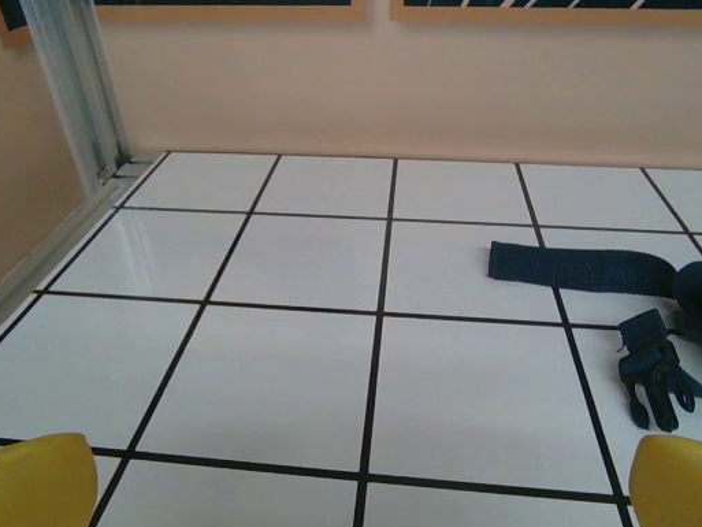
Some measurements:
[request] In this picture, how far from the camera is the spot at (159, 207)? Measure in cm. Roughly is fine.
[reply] 40
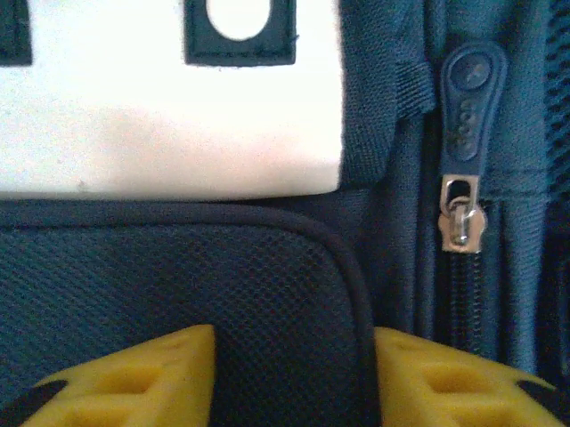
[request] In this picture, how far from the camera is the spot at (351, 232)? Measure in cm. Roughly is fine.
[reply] 11
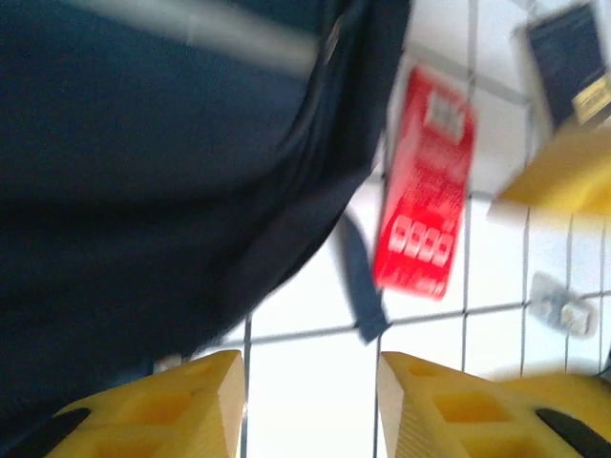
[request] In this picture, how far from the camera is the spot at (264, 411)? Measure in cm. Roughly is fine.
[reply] 21
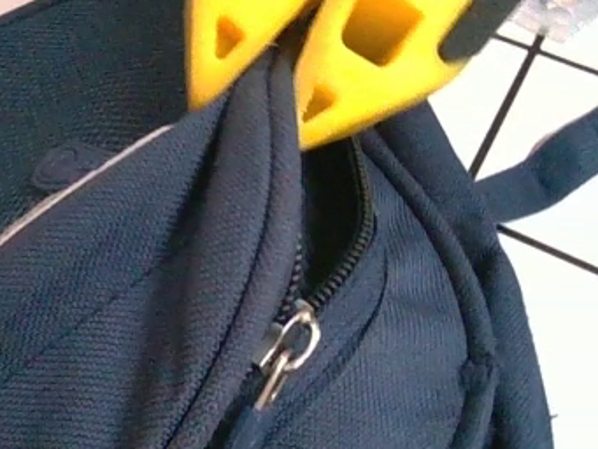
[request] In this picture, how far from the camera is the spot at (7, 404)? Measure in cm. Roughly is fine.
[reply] 11
